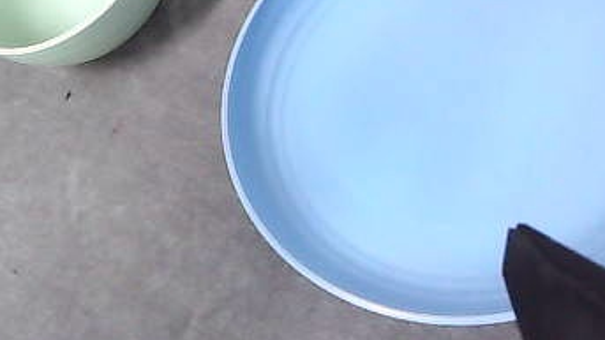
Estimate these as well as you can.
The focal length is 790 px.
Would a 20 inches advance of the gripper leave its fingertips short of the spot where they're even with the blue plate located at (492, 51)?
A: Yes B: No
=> B
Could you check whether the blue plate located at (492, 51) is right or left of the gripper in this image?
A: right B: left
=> A
